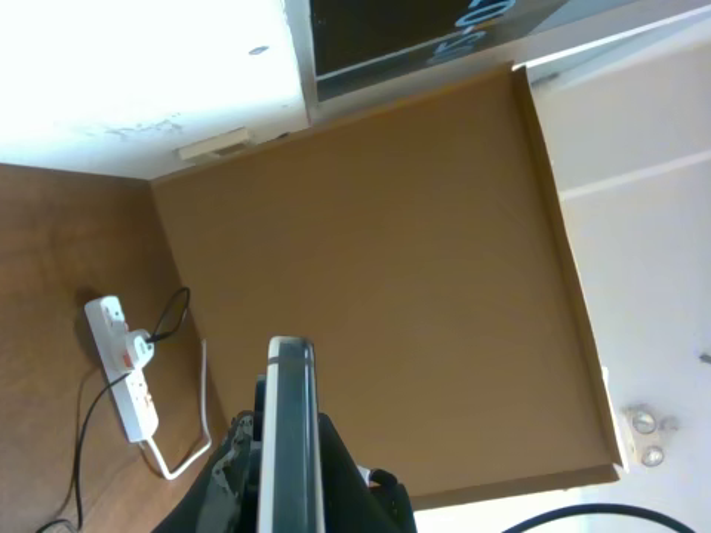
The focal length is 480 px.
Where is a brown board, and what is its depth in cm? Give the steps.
Position in the image: (368, 237)
Edges: (210, 367), (574, 270)
Apparent span = √((574 − 210)² + (367 − 270)²) = 377 px
Real span ≈ 76.7 cm
Distance from the camera = focal length × real span ÷ apparent span = 480 × 76.7 ÷ 377 = 97.7 cm
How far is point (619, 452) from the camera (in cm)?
94.5
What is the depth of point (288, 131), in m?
0.919
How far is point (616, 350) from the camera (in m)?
2.551
